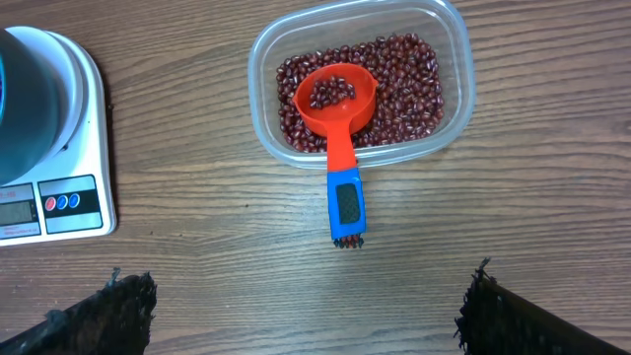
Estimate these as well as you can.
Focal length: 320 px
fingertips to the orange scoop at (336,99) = 0.019 m to the right, 0.017 m up, 0.207 m forward
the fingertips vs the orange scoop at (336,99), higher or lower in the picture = lower
